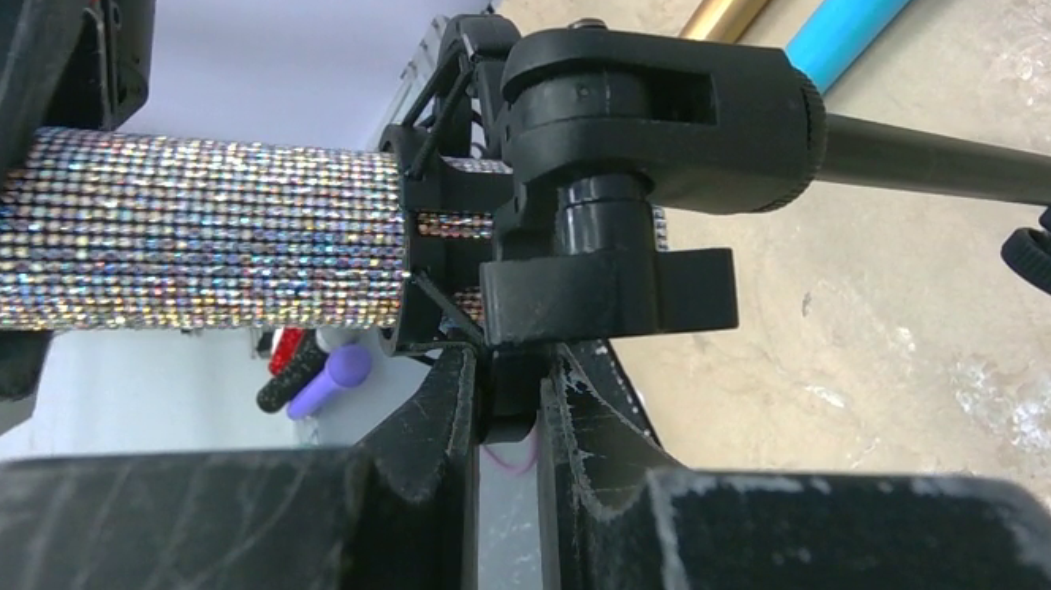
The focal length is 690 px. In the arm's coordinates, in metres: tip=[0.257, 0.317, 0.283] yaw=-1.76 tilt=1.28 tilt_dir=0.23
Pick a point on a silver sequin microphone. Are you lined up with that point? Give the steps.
Silver sequin microphone: at (152, 231)
Going straight down, the gripper lands at: (993, 381)
Offset right in the image: about -0.014 m
Offset up in the image: about 0.020 m
Image right, in the arm's axes = (cos(yaw), sin(yaw)) = (cos(-1.76), sin(-1.76)) = (-0.188, -0.982)
Image up, in the arm's axes = (-sin(yaw), cos(yaw)) = (0.982, -0.188)
Move = offset right * image right + offset up * image up = -0.014 * (-0.188, -0.982) + 0.020 * (0.982, -0.188) = (0.022, 0.010) m
Goal = tip + move = (0.257, 0.317) + (0.022, 0.010) = (0.279, 0.327) m
Length of the move = sqrt(0.022^2 + 0.010^2) = 0.024 m
Lined up (within 0.02 m)? 0.024 >= 0.02, so no
